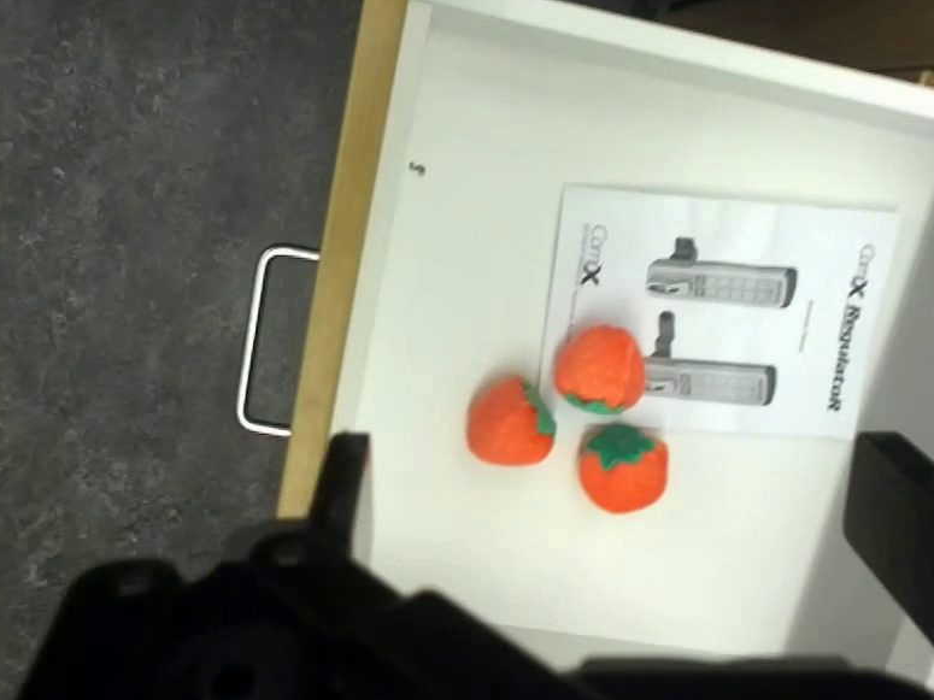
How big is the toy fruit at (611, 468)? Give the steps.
Real size ≈ 5.2 cm
Opposite edges: (579, 468), (667, 468)
Size in pixels = 667 − 579 = 88 px
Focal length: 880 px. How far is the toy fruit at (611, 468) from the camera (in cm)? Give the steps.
Distance = focal length × real size ÷ size in pixels = 880 × 5.2 ÷ 88 = 52.0 cm
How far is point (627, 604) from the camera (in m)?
0.597
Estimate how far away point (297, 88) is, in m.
1.195
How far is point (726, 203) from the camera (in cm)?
52.5
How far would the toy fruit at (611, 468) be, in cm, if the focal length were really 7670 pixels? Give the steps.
Distance = focal length × real size ÷ size in pixels = 7670 × 5.2 ÷ 88 = 453.2 cm
